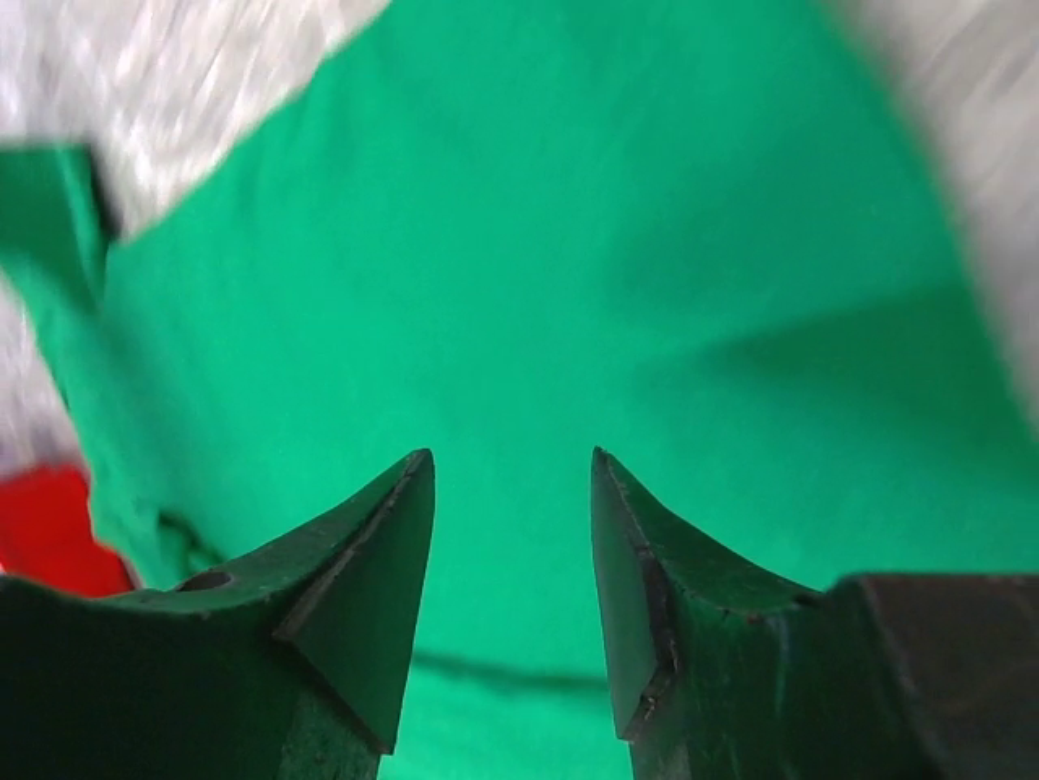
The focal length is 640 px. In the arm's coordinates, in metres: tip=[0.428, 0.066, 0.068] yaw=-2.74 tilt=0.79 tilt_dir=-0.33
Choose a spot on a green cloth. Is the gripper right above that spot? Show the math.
Green cloth: at (536, 231)
Where the gripper would land: (621, 399)
Offset right in the picture: about -0.029 m
Offset up in the picture: about 0.046 m
Picture right, in the arm's axes = (cos(yaw), sin(yaw)) = (cos(-2.74), sin(-2.74)) = (-0.920, -0.391)
Picture up, in the arm's axes = (-sin(yaw), cos(yaw)) = (0.391, -0.920)
Move = offset right * picture right + offset up * picture up = -0.029 * (-0.920, -0.391) + 0.046 * (0.391, -0.920) = (0.045, -0.031) m
New position = tip + move = (0.428, 0.066) + (0.045, -0.031) = (0.473, 0.035) m
Length of the move = sqrt(0.045^2 + (-0.031)^2) = 0.055 m
Lined up (within 0.02 m)? 0.055 >= 0.02, so no
